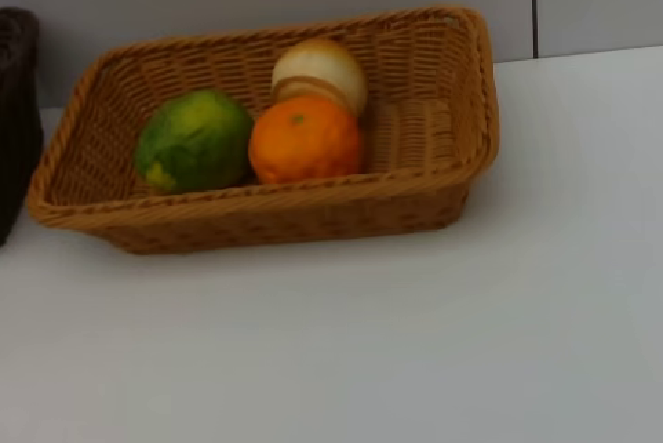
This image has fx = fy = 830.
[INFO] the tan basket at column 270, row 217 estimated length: 29.7 cm.
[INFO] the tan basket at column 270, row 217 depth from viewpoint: 51.8 cm.
